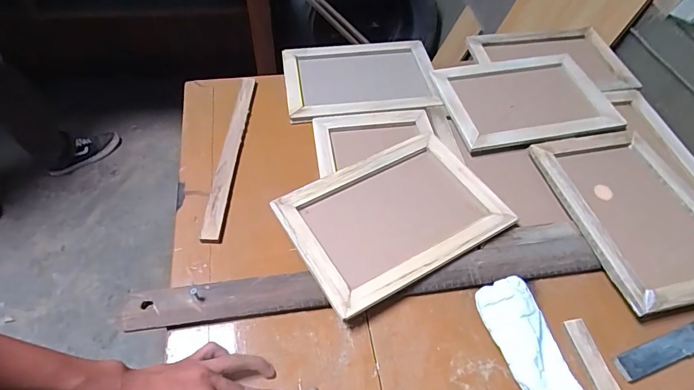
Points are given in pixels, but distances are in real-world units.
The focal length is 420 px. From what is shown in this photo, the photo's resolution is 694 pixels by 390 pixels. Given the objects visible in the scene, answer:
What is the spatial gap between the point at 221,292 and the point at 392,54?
591 mm

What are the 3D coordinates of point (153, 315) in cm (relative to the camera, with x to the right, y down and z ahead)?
(-23.8, 14.8, 51.6)

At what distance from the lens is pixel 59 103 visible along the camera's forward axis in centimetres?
157.7

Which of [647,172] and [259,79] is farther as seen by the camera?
[259,79]

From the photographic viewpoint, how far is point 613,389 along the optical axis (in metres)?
0.49

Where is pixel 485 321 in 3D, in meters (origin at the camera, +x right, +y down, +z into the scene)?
(0.169, 0.155, 0.512)

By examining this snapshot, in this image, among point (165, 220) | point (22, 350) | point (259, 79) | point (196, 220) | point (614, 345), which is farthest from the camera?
point (165, 220)

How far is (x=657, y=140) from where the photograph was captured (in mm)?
743

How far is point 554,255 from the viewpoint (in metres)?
0.58

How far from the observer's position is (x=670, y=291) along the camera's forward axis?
53.5cm

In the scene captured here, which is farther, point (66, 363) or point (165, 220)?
point (165, 220)

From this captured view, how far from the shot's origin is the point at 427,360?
0.51m

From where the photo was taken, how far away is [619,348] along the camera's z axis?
0.52 m

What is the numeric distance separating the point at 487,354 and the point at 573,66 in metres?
0.61

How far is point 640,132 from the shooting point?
2.482 feet

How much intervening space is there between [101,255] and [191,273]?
110.1cm

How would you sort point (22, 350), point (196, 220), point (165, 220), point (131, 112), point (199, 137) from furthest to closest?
point (131, 112), point (165, 220), point (199, 137), point (196, 220), point (22, 350)

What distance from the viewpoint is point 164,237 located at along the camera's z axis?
1.49 meters

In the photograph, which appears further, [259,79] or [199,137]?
[259,79]

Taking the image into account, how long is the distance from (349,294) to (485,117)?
433 mm

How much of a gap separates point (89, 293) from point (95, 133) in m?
0.69

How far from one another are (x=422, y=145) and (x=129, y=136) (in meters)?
1.57

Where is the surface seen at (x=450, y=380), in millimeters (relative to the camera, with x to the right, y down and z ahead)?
(123, 220, 497)
